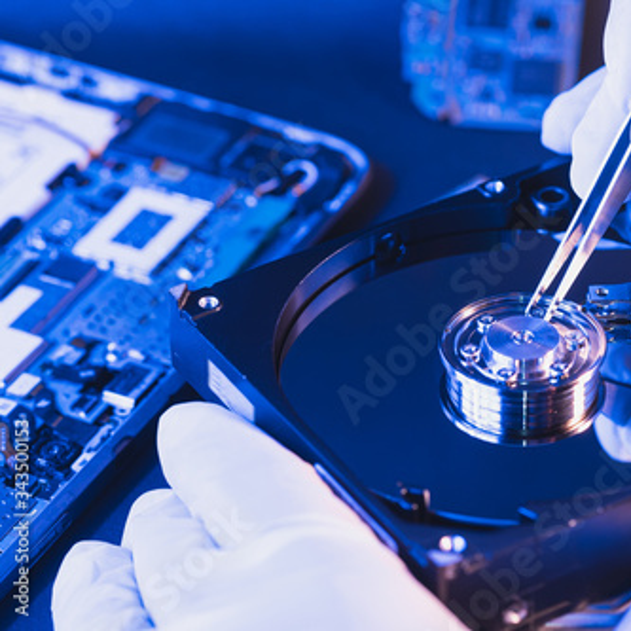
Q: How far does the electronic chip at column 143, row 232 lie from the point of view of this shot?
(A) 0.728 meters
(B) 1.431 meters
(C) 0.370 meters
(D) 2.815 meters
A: C
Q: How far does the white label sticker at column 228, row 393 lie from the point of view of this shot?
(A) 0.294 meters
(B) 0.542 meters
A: A
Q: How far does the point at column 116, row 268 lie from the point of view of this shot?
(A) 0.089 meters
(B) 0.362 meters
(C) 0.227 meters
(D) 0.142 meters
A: B
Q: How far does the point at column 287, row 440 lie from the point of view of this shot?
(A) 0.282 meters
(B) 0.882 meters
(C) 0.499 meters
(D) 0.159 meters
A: A
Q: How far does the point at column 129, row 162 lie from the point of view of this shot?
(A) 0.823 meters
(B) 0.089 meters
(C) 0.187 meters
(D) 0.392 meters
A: D
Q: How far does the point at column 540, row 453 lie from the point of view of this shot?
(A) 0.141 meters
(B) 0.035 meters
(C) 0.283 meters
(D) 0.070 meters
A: C
